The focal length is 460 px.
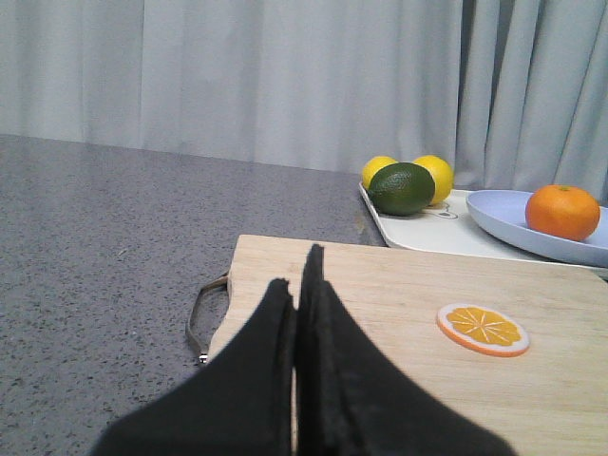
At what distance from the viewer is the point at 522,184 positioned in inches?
32.12

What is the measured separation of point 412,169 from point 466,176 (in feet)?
0.943

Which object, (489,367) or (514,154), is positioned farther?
(514,154)

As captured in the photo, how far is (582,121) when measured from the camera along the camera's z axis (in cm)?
78.3

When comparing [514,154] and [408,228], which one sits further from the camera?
[514,154]

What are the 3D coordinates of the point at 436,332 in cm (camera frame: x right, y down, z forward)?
(8.4, 8.0, 30.0)

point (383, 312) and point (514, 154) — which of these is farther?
point (514, 154)

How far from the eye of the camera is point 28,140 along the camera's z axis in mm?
729

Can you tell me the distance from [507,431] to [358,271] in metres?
0.169

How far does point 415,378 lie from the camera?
0.826 ft

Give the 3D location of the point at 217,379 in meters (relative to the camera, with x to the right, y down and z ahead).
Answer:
(-0.013, 0.026, 0.072)

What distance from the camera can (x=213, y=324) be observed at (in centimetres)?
30.4

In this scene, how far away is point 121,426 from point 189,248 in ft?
1.201

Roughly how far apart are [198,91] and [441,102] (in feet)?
1.278

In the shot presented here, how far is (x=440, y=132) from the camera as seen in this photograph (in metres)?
0.776

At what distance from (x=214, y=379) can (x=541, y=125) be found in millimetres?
840

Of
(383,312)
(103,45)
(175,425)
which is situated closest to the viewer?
(175,425)

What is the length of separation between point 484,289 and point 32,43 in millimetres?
701

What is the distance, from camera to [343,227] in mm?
517

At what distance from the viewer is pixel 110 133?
2.432 feet

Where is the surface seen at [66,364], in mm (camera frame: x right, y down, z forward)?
(-128, 84, 252)

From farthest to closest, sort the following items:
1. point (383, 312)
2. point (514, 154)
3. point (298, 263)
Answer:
point (514, 154)
point (298, 263)
point (383, 312)

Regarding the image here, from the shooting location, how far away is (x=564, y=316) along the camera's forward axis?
0.342 metres
